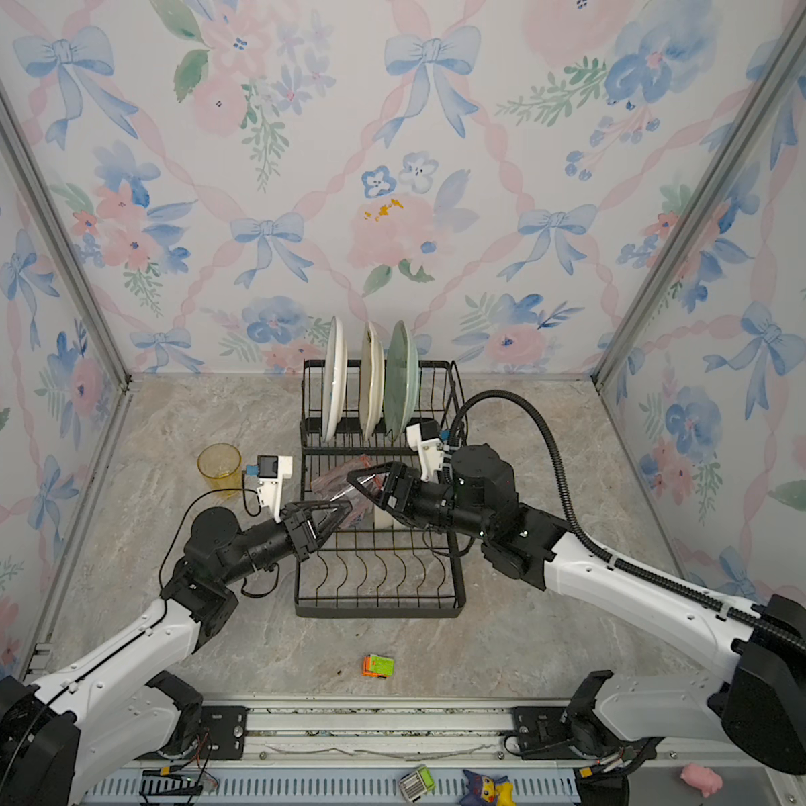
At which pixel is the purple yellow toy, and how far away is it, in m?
(502, 787), 0.692 m
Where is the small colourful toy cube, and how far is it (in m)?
(373, 665), 0.793 m
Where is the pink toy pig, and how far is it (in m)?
(708, 782), 0.698 m
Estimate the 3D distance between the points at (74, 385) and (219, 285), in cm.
37.3
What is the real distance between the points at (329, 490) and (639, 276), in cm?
83.1
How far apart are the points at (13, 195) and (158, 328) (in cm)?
36.5
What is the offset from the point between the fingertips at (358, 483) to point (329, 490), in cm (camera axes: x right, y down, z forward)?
-4.3, 1.1, 0.0
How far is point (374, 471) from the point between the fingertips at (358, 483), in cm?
6.4
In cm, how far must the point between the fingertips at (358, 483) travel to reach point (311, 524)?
10.3
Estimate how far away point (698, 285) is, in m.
0.954
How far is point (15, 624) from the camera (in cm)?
86.4
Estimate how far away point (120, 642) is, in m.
0.519
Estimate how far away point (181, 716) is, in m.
0.642
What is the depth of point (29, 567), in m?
0.872
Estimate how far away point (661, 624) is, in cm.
47.5
